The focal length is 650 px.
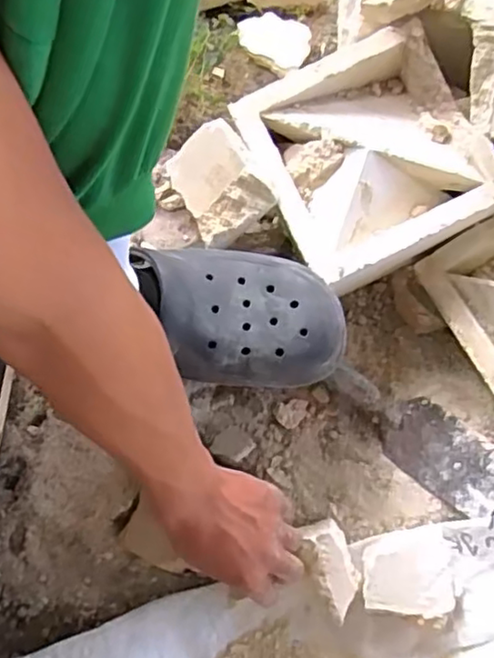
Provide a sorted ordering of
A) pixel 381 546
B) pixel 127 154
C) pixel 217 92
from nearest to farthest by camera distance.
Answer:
pixel 127 154 < pixel 381 546 < pixel 217 92

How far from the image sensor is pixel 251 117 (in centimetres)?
60.5

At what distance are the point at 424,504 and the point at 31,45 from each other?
51.5cm

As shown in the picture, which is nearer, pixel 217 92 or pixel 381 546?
pixel 381 546

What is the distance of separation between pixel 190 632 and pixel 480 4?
0.631m

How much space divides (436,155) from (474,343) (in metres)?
0.182

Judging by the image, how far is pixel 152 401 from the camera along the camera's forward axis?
0.344 meters

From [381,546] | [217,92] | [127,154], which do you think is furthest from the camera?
[217,92]

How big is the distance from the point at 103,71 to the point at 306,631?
0.507m

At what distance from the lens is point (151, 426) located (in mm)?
360

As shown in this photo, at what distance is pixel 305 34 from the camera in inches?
28.21

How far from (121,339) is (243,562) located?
0.871ft

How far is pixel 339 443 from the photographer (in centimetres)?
61.3

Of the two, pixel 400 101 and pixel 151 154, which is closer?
pixel 151 154

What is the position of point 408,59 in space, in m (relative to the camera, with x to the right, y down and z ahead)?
(0.156, -0.260, 0.604)

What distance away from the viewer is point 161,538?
599mm

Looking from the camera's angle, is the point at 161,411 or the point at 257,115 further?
the point at 257,115

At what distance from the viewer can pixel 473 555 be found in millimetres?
589

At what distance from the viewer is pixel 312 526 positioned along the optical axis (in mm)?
584

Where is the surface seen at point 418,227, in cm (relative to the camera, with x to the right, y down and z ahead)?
(15.4, -9.2, 57.5)

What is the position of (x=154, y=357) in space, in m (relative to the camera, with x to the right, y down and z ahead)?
(-0.046, 0.014, 0.331)

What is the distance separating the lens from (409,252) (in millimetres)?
584

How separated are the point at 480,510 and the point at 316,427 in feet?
0.539
